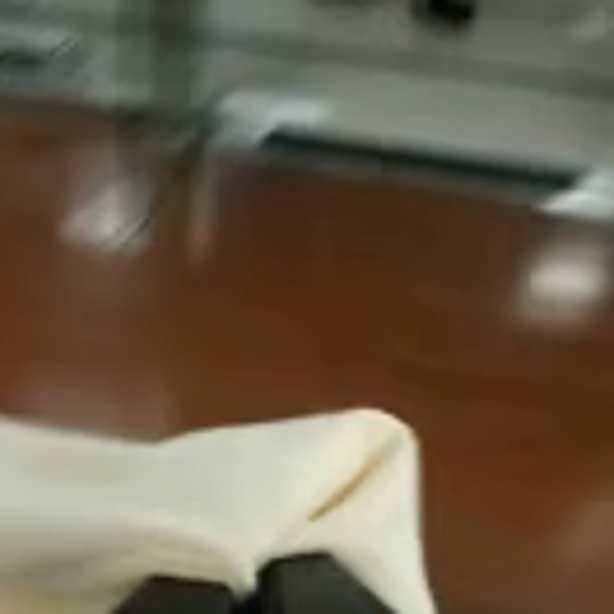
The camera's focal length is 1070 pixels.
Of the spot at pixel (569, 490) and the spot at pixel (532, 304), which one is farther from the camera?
the spot at pixel (532, 304)

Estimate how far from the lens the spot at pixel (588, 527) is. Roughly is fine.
~180 centimetres

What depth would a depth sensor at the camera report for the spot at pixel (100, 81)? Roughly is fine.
~274 centimetres

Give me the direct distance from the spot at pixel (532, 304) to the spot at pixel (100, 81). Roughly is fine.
~124 centimetres

